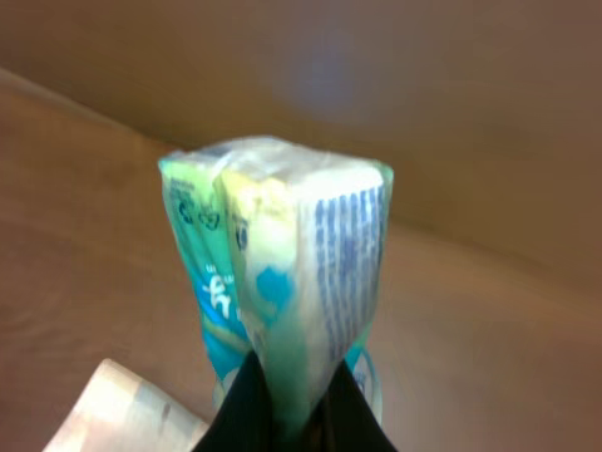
> Could you estimate how far the surface at (164, 43) is from the camera?
Options: 0.409 meters | 0.202 meters | 0.582 meters | 0.288 meters
0.409 meters
> Please tell me the depth of the surface at (53, 101) as seen from the camera.
Options: 0.912 meters | 0.562 meters
0.562 meters
> depth of the surface at (103, 89)
Options: 0.527 meters | 0.361 meters
0.527 meters
> closest to cam between the surface at (77, 283) and the surface at (448, 53)?
Options: the surface at (448, 53) | the surface at (77, 283)
the surface at (448, 53)
> please estimate depth for the surface at (272, 363)
Options: 0.113 meters | 0.073 meters | 0.047 meters
0.073 meters
> What's the depth of the surface at (271, 332) in this frame?
Options: 0.071 meters | 0.034 meters
0.071 meters
> Distance from the surface at (272, 363) to the surface at (77, 283)?
Options: 0.437 meters | 0.867 meters
0.437 meters
